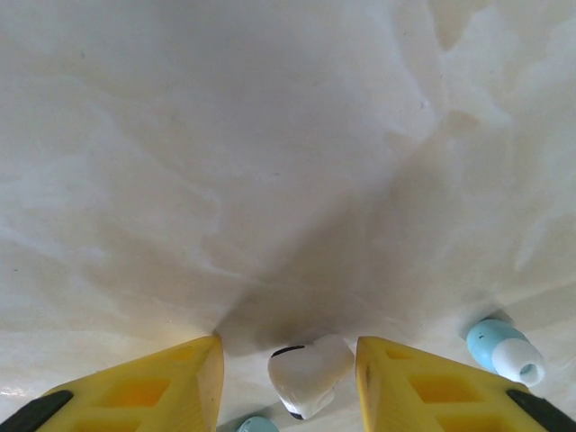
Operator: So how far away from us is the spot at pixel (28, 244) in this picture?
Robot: Somewhere near 6.6 cm.
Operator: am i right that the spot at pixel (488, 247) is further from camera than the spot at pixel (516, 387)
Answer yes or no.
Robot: yes
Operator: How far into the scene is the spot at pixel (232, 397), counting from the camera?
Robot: Its depth is about 10.7 cm.
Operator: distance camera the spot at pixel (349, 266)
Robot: 8.6 cm from the camera.
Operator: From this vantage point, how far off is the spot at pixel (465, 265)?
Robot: I'd estimate 9.4 cm.
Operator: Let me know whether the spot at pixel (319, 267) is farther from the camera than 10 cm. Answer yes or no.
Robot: no
